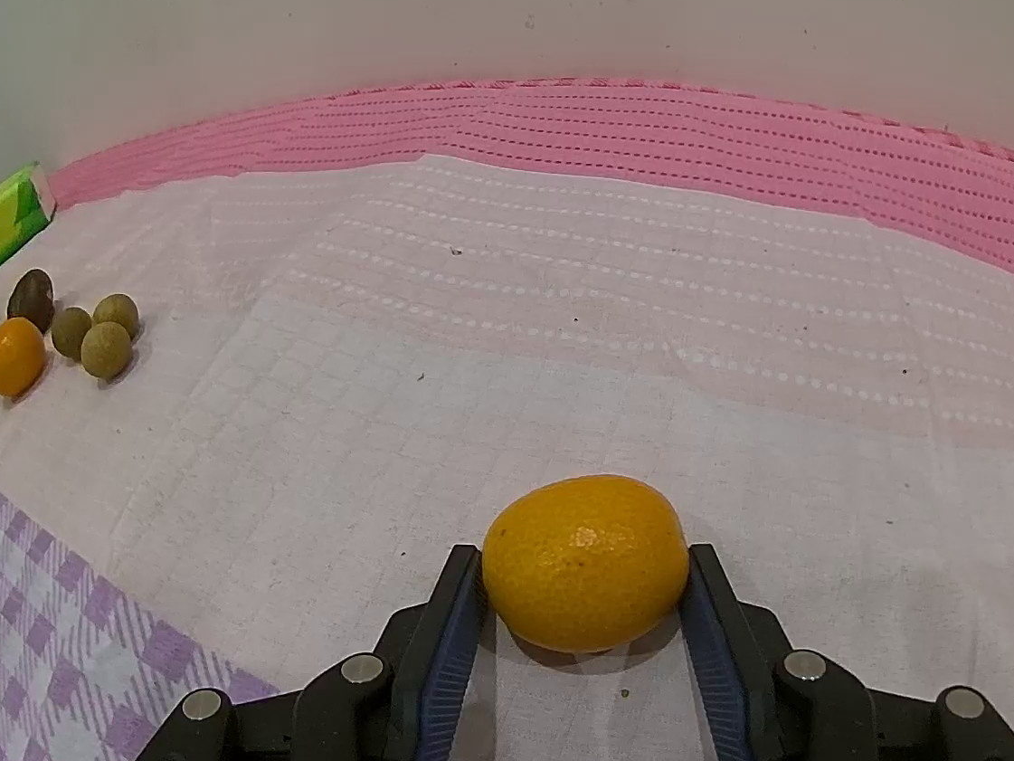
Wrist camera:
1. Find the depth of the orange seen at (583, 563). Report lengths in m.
It's roughly 0.099 m from the lens.
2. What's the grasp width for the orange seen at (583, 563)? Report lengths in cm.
4.0 cm
